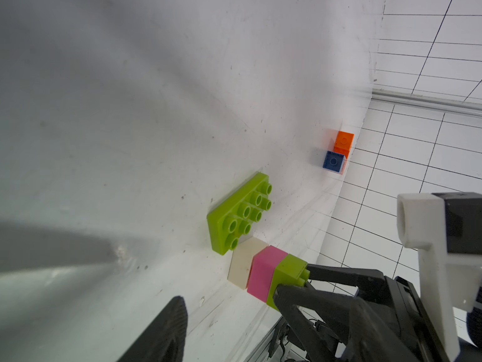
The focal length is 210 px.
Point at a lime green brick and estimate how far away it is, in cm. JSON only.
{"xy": [232, 217], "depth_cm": 14.5}
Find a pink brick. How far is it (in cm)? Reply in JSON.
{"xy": [267, 259], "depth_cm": 17.8}
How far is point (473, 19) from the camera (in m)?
0.457
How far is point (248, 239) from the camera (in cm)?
20.3
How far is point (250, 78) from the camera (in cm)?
13.4
